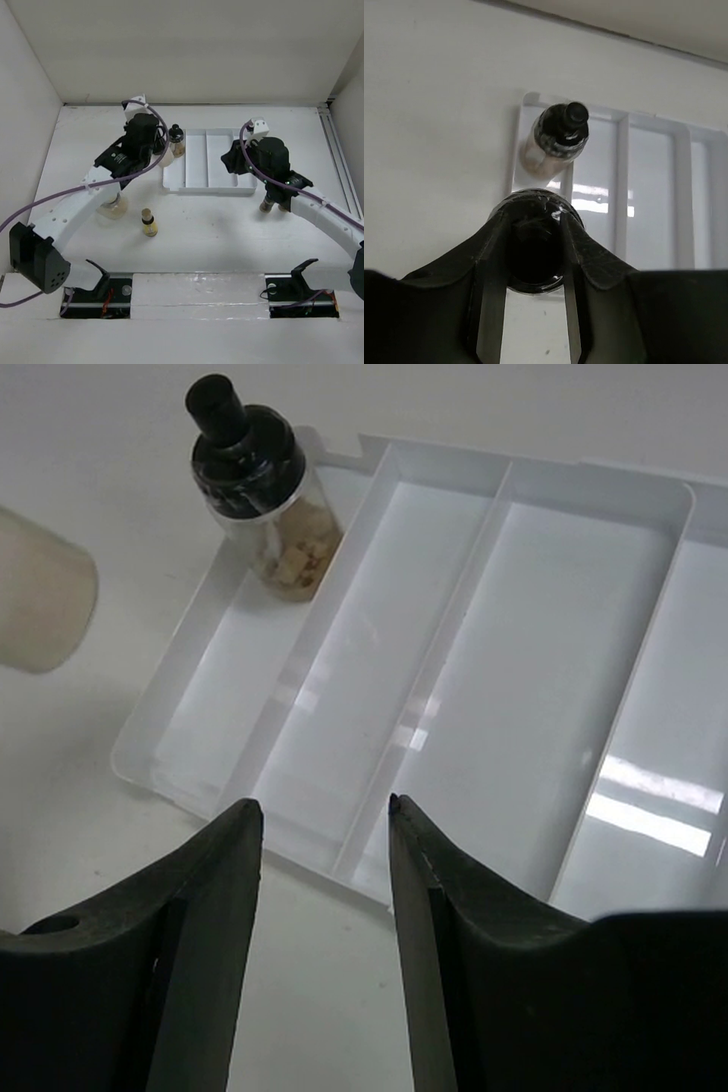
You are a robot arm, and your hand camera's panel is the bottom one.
Which is more close to camera, the pale-filled bottle @ (1, 584) or the spot at pixel (1, 769)? the pale-filled bottle @ (1, 584)
Tell me the distance from the viewpoint to the spot at pixel (531, 609). 35.2 cm
What's the length of the vector from the spot at pixel (1, 769) to the pale-filled bottle @ (1, 584)? 24.2 cm
Which would the camera see as farther away: the spot at pixel (409, 549) or the spot at pixel (658, 710)? the spot at pixel (409, 549)
Quick one: the spot at pixel (513, 718) or the spot at pixel (14, 793), which is farther out from the camera? the spot at pixel (14, 793)
Say the depth of the spot at pixel (469, 950). 5.5 cm
Kindly provide the distance between the spot at pixel (409, 549) and the spot at pixel (658, 710). 17.8 cm
